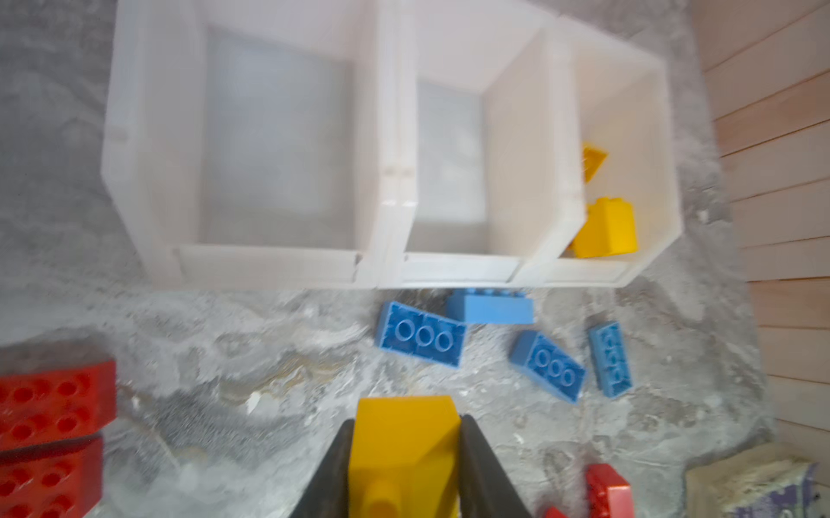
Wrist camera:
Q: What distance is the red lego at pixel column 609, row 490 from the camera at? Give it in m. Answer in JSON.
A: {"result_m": 0.250}
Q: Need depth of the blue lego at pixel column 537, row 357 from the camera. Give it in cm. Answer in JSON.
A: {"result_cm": 24.6}
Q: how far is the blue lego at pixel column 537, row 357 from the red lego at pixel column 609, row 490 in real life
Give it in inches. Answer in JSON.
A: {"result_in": 5.0}
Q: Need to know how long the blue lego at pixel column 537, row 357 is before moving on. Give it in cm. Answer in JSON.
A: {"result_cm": 7.1}
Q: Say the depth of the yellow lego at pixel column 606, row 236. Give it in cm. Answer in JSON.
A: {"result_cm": 22.7}
